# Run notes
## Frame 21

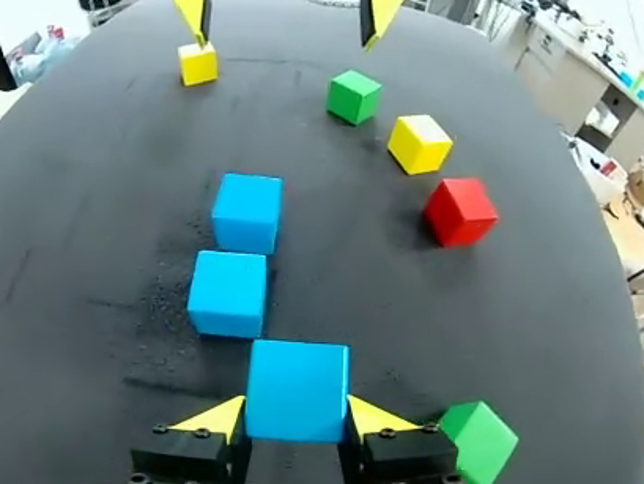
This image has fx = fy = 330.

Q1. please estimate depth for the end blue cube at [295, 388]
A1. 9.0 cm

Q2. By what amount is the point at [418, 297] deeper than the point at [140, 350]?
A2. 4.0 cm

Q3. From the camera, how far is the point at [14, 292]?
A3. 13.7 cm

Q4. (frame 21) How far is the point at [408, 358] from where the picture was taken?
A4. 15.8 cm

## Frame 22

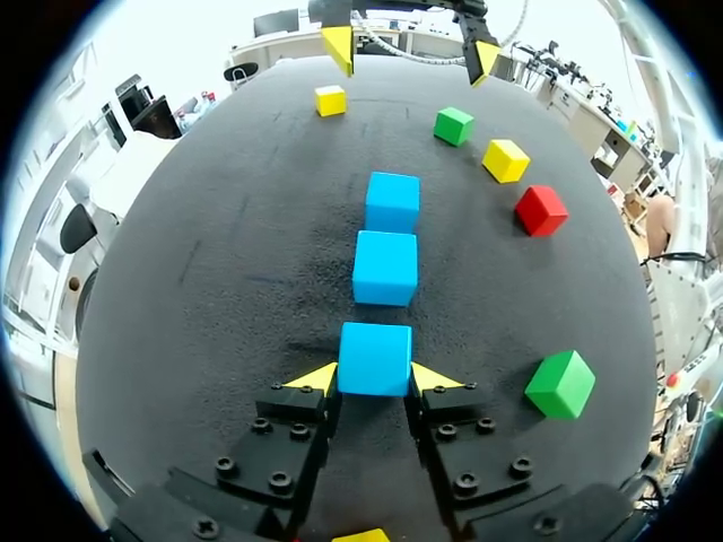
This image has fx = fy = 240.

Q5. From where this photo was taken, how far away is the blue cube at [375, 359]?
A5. 9.3 cm

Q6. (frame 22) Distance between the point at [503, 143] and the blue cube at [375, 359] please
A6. 21.3 cm

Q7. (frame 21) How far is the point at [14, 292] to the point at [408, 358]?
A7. 23.6 cm

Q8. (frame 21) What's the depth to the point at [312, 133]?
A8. 24.2 cm

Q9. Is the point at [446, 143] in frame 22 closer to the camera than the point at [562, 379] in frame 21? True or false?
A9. false

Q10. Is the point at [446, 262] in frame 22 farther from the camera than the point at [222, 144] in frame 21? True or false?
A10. false

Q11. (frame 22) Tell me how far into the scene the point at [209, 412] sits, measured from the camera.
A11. 10.2 cm

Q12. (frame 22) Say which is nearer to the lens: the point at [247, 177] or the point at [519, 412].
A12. the point at [519, 412]

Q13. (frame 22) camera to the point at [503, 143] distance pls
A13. 17.2 cm

